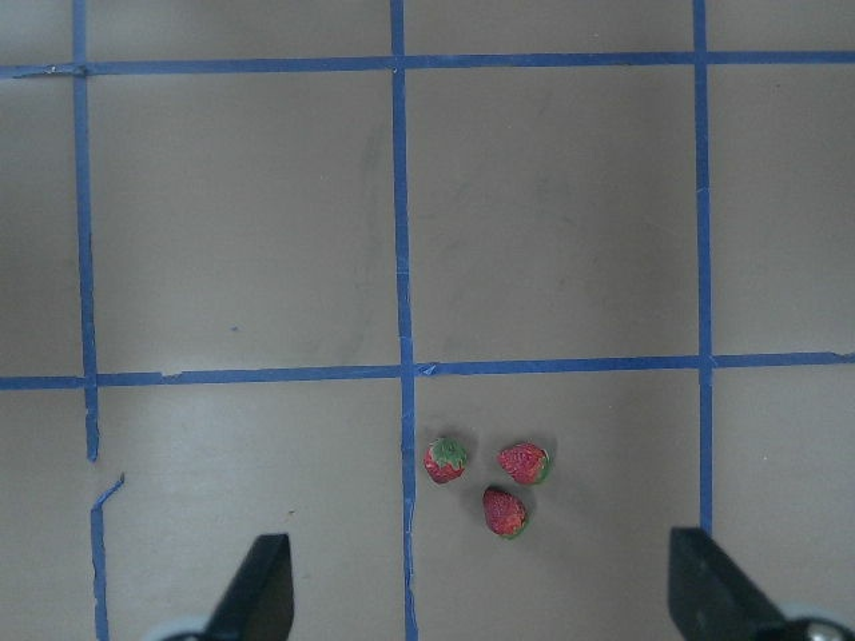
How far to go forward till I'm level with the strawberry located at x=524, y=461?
Looks like 298 millimetres.
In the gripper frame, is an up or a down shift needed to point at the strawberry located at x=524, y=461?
Move the gripper down.
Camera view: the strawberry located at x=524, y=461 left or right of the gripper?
Right, that's it.
